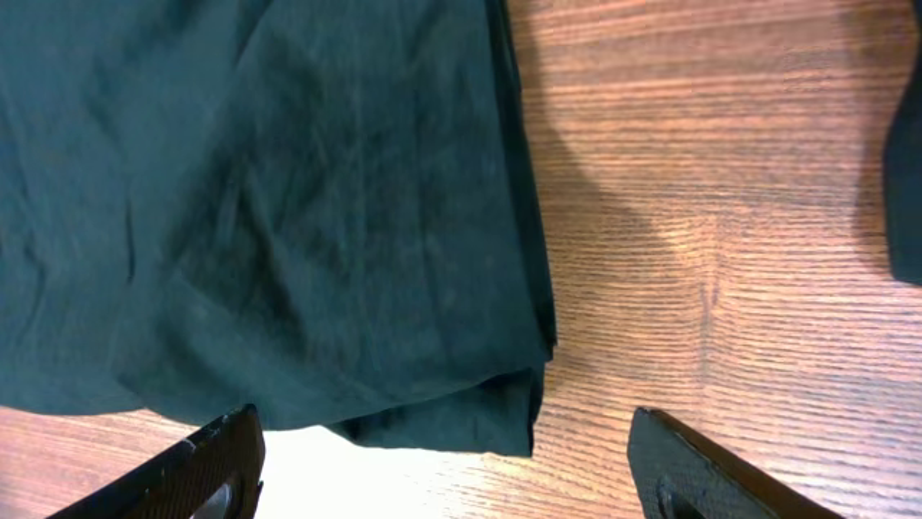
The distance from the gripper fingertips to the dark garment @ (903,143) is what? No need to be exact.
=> I'd put it at 6 inches.
